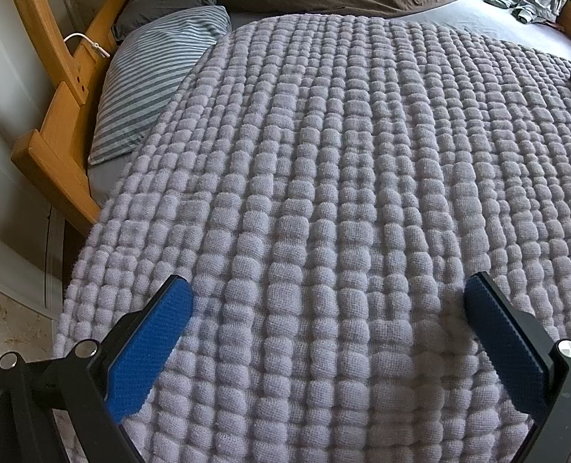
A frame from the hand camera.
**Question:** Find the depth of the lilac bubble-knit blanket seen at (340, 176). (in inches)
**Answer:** around 5.2 inches

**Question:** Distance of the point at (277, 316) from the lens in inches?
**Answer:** around 4.2 inches

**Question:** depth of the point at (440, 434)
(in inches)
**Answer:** around 3.2 inches

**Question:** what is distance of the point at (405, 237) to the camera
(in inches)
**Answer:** around 4.6 inches

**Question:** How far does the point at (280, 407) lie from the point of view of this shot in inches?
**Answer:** around 3.7 inches

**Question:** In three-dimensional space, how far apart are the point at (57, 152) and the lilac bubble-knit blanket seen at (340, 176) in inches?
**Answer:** around 25.7 inches

